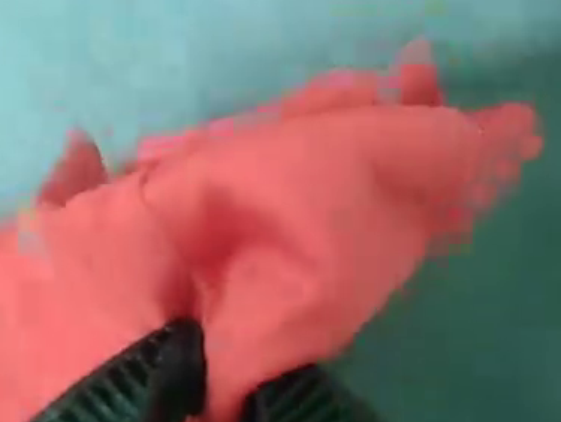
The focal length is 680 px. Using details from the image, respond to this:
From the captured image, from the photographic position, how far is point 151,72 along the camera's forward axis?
0.232m

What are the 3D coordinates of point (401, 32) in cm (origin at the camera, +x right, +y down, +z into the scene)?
(4.0, -5.8, 22.9)

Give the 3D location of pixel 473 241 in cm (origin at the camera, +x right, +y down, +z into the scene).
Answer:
(6.4, 1.0, 23.0)

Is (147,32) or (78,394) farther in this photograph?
(147,32)

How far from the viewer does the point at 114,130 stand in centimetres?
23.3

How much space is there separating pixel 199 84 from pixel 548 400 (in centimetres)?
15.8

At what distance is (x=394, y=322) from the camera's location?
23.2 cm

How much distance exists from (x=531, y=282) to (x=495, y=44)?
0.259 feet

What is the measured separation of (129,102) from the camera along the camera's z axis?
0.764 ft

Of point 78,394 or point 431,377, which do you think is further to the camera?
point 431,377

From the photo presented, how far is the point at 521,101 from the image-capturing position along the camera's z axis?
22.8 centimetres

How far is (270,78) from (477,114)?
0.228 feet

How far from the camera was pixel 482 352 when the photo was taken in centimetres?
23.1

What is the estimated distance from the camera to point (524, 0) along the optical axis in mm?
227

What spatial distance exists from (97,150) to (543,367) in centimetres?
16.8

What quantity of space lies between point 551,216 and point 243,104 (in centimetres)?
10.9

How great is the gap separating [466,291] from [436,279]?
0.42 inches

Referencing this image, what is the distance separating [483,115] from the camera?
0.229 metres

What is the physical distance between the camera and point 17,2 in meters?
0.234

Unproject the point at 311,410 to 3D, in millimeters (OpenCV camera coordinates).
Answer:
(5, 31, 105)
